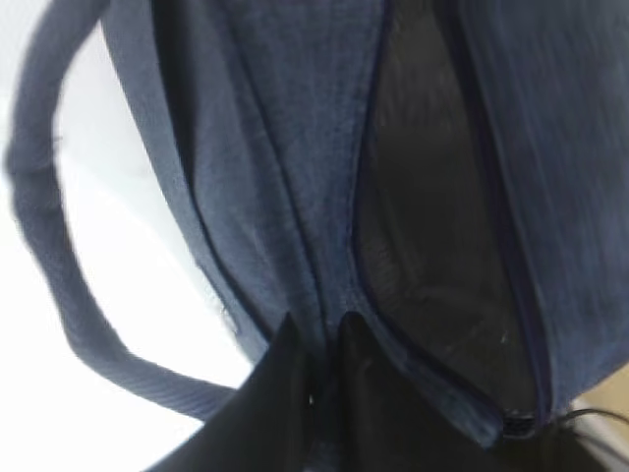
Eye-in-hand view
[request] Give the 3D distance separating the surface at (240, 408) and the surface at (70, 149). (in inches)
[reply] Around 9.4 inches.
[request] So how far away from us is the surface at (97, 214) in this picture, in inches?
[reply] Around 10.7 inches.
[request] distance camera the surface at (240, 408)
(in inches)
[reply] Around 3.0 inches.
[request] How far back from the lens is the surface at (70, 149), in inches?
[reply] Around 10.6 inches.
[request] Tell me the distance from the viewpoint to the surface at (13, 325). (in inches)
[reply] Around 10.4 inches.
